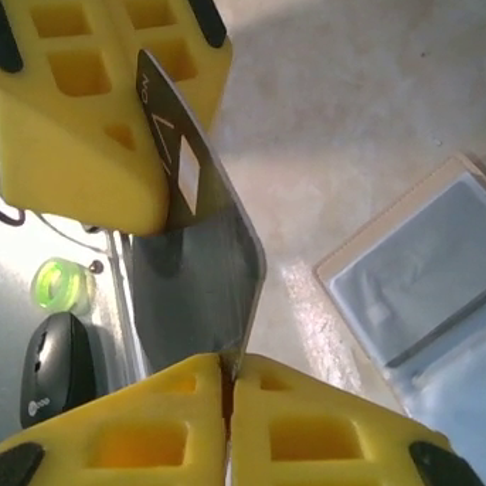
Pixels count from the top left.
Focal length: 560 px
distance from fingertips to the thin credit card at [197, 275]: 1.9 cm
